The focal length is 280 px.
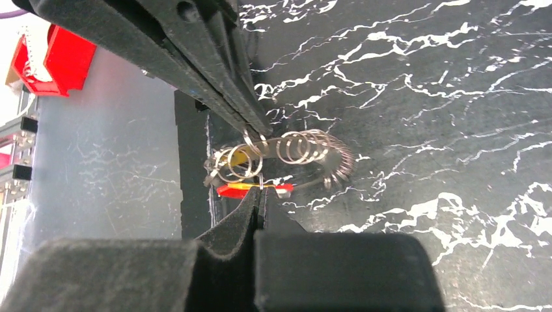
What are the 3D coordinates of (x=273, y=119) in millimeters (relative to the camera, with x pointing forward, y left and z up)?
(383, 4, 53)

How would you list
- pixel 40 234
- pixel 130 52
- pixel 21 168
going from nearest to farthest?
pixel 130 52
pixel 40 234
pixel 21 168

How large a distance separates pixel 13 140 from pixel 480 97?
0.85 m

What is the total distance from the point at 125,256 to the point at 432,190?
31.5 cm

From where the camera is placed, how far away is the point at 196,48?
0.456 feet

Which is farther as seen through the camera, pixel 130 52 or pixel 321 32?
pixel 321 32

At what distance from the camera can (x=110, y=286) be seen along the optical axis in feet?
0.10

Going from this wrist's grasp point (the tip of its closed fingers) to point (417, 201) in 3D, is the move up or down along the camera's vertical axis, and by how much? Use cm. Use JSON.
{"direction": "down", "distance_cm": 2.7}

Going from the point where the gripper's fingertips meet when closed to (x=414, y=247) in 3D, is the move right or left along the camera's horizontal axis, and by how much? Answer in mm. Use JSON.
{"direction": "right", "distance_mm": 24}

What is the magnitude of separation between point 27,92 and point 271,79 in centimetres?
61.7

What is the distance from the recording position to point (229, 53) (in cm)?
16.5

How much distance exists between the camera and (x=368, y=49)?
0.35 metres

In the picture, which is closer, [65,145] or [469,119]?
[469,119]

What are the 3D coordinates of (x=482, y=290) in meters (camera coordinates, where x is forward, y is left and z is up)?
(0.256, -0.188, -0.121)

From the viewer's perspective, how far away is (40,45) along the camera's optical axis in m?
0.55

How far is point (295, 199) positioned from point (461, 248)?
177 millimetres

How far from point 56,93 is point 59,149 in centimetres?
11.1

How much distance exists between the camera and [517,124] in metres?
0.28

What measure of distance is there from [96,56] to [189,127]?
0.33 m

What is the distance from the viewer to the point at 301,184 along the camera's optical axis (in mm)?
346

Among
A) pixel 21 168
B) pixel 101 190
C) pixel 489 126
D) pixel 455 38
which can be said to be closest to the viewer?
pixel 489 126

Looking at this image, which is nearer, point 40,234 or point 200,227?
point 200,227

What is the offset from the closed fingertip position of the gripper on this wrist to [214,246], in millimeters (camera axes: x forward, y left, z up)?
(-76, 8, -5)

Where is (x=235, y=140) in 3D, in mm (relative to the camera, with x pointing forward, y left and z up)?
(401, 57, 27)

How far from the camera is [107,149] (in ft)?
1.64

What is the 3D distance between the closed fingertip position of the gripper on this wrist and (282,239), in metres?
0.12

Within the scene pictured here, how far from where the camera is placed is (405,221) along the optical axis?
293 mm
